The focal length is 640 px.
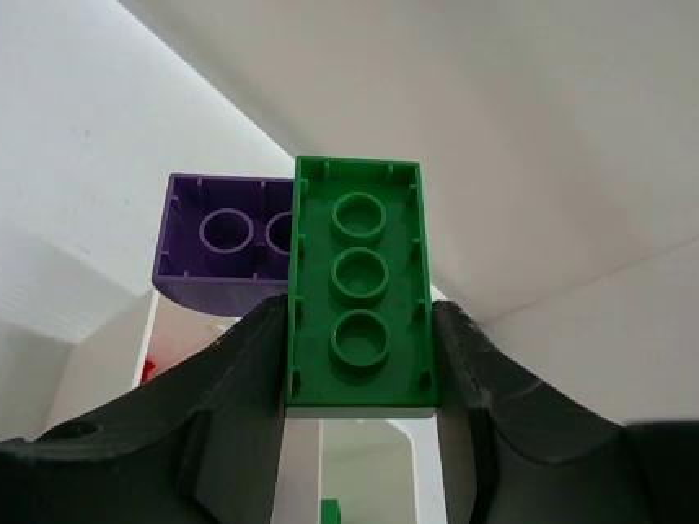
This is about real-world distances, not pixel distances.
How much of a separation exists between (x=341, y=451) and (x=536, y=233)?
513 mm

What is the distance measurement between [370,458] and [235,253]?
15.49 inches

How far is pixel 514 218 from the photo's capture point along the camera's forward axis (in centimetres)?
88.1

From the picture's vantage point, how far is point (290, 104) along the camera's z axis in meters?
0.71

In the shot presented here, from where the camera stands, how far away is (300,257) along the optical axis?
0.15m

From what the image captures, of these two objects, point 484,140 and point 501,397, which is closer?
point 501,397

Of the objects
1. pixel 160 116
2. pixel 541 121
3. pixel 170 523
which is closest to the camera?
pixel 170 523

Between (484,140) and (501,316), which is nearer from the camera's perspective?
(484,140)

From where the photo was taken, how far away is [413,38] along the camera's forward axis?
639 millimetres

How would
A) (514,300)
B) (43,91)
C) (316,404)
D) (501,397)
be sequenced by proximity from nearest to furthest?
(501,397), (316,404), (43,91), (514,300)

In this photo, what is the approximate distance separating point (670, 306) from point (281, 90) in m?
0.65

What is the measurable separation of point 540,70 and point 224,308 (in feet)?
1.96

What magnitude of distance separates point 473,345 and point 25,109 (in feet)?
1.39

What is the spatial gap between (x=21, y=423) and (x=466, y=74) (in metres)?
0.53

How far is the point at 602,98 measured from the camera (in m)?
0.71

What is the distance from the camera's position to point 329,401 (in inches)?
5.08

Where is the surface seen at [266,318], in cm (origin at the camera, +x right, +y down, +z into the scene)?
(-1.6, 1.1, 13.0)

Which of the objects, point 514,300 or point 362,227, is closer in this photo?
point 362,227

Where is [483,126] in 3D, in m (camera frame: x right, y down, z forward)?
(0.158, -0.161, 0.739)

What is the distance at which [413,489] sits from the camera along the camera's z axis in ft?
1.59

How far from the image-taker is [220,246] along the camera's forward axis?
171 millimetres

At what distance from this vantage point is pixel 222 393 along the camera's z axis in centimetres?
9.1

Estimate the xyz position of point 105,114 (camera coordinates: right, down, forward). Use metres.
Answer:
(-0.188, -0.114, 0.503)
